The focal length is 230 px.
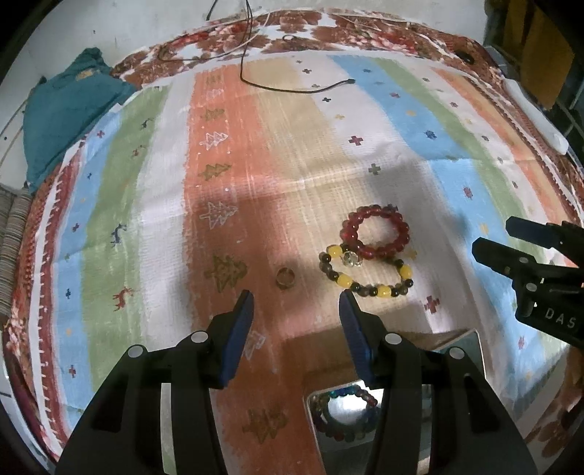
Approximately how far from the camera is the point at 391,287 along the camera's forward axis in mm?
205

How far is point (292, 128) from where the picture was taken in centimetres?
28.9

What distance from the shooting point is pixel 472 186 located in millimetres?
252

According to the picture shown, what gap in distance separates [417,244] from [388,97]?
11.67 inches

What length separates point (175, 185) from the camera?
0.25 metres

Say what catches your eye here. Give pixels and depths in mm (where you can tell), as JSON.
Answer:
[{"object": "small brown ring", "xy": [284, 278]}, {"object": "mirrored box", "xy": [343, 413], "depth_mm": 154}, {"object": "red bead bracelet", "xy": [375, 233]}, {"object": "teal garment", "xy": [69, 110]}, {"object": "striped cloth", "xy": [256, 146], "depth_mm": 275}, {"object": "black cable", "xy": [293, 91]}]

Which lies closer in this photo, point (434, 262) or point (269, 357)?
point (269, 357)

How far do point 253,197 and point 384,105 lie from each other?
288 millimetres

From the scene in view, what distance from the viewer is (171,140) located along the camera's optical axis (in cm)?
28.4

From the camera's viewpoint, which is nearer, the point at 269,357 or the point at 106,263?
the point at 269,357

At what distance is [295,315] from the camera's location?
0.19 meters

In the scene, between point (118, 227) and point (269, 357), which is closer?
point (269, 357)

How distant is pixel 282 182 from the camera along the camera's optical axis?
251 millimetres

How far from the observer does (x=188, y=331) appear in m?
0.18

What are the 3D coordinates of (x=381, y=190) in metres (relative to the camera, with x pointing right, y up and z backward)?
(0.102, 0.060, -0.247)

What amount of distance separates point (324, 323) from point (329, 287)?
0.03 meters

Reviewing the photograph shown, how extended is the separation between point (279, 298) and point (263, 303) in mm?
15

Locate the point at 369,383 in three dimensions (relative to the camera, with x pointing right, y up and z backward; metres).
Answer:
(0.026, -0.051, -0.065)
